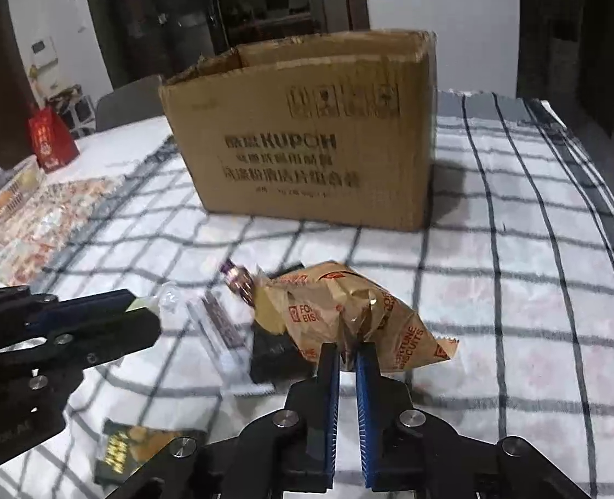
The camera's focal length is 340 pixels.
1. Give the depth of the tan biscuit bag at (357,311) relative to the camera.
Roughly 0.115 m from the viewpoint.
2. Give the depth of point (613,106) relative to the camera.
Roughly 1.606 m from the viewpoint.
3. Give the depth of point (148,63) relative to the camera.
Roughly 1.645 m from the viewpoint.
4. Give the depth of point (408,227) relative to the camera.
Roughly 0.277 m from the viewpoint.
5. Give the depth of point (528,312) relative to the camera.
Roughly 0.200 m from the viewpoint.
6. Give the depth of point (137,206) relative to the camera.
Roughly 0.433 m from the viewpoint.
